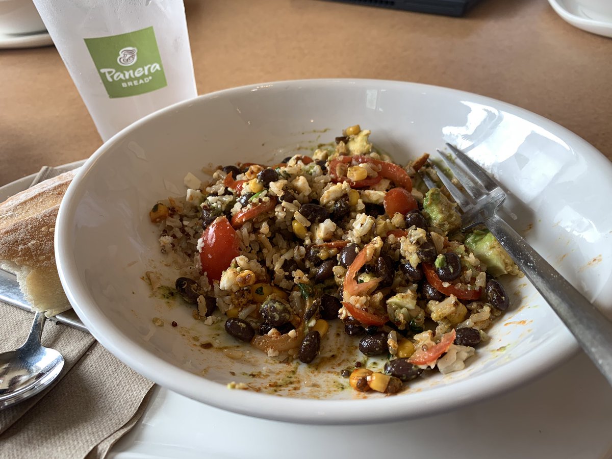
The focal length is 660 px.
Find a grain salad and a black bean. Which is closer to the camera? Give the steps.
Grain salad: pixel (336, 260), depth ≈ 27.2 cm
Black bean: pixel (402, 369), depth ≈ 22.8 cm
Depths: 22.8 < 27.2
Closer to the camera: black bean
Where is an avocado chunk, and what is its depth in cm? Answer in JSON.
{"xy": [490, 253], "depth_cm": 26.3}
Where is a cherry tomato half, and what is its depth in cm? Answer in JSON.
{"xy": [218, 248], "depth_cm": 27.8}
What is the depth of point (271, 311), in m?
0.258
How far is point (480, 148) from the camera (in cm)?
30.3
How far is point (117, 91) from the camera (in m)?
0.352
